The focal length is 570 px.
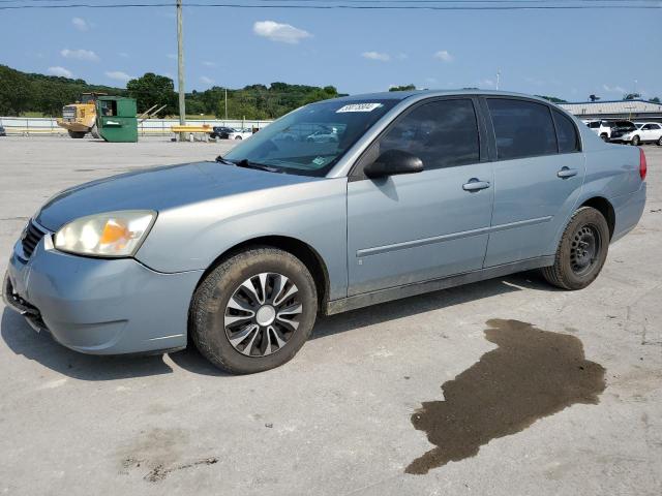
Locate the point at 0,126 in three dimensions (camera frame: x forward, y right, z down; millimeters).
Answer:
(39125, -22528, -8285)

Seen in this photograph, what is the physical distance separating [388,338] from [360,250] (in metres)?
0.70

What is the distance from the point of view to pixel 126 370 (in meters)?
3.25

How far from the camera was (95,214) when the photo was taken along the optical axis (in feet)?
9.74

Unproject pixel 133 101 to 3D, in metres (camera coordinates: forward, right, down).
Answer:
(32.44, -11.14, -8.27)

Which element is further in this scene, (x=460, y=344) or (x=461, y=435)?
(x=460, y=344)

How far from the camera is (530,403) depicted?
298 centimetres

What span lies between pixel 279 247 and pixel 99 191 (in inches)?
45.4

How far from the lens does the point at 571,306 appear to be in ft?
14.9

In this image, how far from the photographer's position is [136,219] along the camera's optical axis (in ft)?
9.45

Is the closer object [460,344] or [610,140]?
[460,344]

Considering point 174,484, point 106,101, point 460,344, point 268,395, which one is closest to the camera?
point 174,484

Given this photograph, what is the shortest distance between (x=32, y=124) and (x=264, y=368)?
54309 mm

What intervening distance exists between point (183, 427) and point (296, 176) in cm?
155

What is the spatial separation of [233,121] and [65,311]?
65488 mm

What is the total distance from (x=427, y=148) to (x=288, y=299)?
1424 mm

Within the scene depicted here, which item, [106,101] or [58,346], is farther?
[106,101]

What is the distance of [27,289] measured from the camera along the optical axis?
9.82ft

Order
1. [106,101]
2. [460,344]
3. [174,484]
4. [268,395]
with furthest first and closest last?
[106,101] > [460,344] > [268,395] > [174,484]

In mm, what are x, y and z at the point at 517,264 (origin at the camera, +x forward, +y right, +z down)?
(4414, 1436, 123)

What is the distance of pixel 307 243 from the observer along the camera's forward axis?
10.7ft

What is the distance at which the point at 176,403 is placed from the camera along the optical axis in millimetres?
2904

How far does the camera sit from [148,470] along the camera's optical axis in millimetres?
2361
